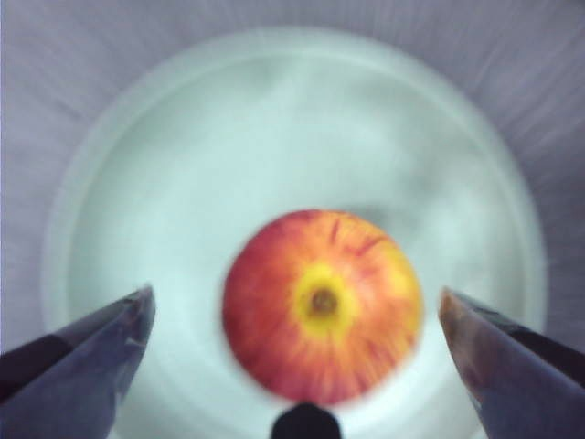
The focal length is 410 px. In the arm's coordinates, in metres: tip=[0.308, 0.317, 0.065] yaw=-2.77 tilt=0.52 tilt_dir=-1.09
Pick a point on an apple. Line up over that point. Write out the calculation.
Apple: at (322, 313)
Where the gripper would land: (299, 297)
Error right in the picture ~ 0.007 m
Error up in the picture ~ -0.003 m
Picture right, in the arm's axes = (cos(yaw), sin(yaw)) = (cos(-2.77), sin(-2.77)) = (-0.932, -0.363)
Picture up, in the arm's axes = (-sin(yaw), cos(yaw)) = (0.363, -0.932)
Move = error right * picture right + error up * picture up = 0.007 * (-0.932, -0.363) + (-0.003) * (0.363, -0.932) = (-0.008, 0.000) m
Goal = tip + move = (0.308, 0.317) + (-0.008, 0.000) = (0.300, 0.317) m
Length of the move = sqrt((-0.008)**2 + 0.000**2) = 0.008 m
Lined up before moving (within 0.02 m)? 0.008 < 0.02, so yes
